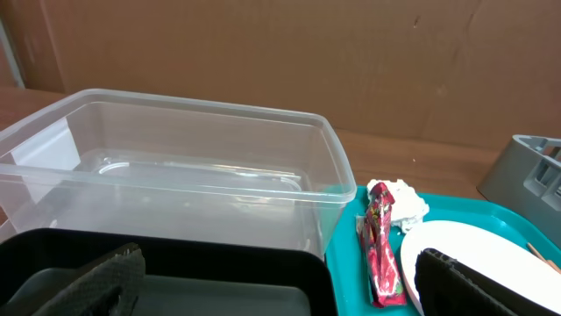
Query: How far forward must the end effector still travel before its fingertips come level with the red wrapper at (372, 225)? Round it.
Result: 7 inches.
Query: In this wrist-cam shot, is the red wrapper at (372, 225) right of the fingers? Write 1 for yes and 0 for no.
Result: 1
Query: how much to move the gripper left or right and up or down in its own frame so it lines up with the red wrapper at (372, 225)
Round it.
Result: Right by 4 inches and down by 5 inches.
